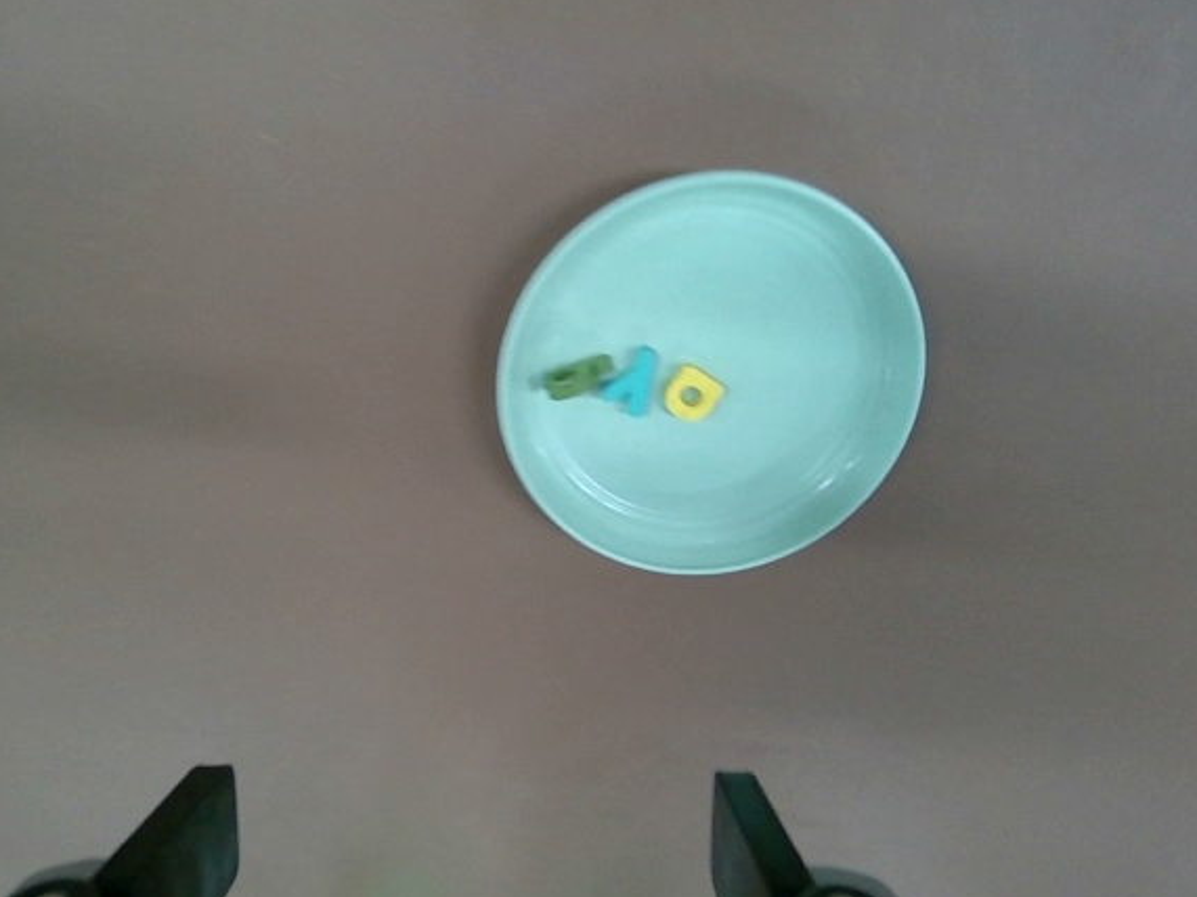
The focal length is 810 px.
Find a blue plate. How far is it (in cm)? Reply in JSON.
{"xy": [751, 279], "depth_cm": 37.8}
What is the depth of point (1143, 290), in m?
0.383
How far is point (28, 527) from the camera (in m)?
0.454
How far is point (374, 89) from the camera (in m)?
0.350
